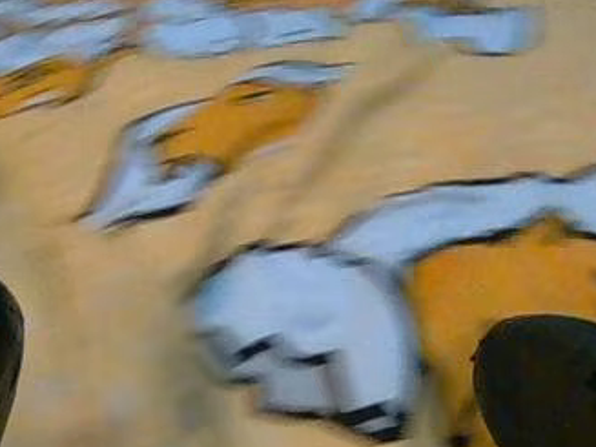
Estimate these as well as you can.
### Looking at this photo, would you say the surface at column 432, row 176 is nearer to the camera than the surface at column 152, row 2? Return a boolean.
true

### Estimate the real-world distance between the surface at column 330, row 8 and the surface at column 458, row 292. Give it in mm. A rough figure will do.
approx. 475 mm

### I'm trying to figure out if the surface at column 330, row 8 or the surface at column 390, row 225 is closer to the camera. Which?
the surface at column 390, row 225

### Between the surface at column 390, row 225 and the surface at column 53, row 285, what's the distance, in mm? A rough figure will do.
approx. 187 mm

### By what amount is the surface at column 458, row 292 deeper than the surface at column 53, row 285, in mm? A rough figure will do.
approx. 94 mm

